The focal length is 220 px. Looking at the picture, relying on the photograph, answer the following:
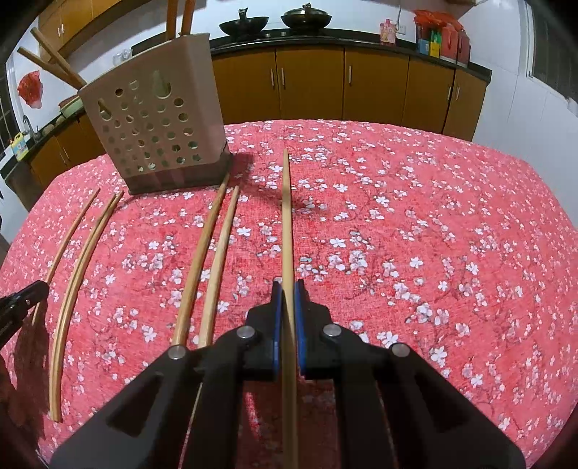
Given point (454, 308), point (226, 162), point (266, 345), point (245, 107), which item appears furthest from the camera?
point (245, 107)

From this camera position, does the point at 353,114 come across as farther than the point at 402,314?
Yes

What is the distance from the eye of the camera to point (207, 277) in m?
0.142

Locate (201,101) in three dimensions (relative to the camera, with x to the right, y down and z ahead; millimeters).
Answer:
(-70, -108, 145)

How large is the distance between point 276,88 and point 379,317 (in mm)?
1306

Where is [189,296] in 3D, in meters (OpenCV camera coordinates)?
(-0.064, 0.039, 0.130)

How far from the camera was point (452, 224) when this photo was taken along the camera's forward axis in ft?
0.527

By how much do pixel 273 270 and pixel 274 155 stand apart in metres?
0.144

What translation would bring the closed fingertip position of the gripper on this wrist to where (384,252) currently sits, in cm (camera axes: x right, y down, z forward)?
(6.7, -2.4, 1.8)

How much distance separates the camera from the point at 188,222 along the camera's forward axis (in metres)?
0.177

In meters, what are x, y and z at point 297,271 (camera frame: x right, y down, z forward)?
(0.006, 0.023, 0.142)

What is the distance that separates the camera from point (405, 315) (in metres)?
0.116

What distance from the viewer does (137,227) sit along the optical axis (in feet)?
0.580

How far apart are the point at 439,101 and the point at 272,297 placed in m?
1.696

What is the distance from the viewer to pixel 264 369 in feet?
0.210

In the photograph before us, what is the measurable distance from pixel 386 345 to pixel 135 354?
0.514 feet

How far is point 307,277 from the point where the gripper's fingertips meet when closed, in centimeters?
1.8

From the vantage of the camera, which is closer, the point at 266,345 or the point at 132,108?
the point at 266,345

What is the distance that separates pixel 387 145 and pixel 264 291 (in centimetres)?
23.7

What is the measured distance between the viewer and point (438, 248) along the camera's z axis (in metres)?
0.146

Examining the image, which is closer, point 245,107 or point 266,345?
point 266,345

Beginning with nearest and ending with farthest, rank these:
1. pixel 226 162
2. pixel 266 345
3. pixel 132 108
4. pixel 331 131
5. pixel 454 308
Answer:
pixel 266 345, pixel 454 308, pixel 132 108, pixel 226 162, pixel 331 131

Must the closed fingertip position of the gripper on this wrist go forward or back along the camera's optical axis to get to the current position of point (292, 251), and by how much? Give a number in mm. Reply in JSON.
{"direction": "forward", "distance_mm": 22}

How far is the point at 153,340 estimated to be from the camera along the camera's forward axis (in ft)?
0.367

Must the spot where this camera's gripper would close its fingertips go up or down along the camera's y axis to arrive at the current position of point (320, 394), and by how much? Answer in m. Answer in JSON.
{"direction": "down", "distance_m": 0.047}

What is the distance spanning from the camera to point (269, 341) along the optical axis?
76 millimetres

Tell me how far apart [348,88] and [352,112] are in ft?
0.558
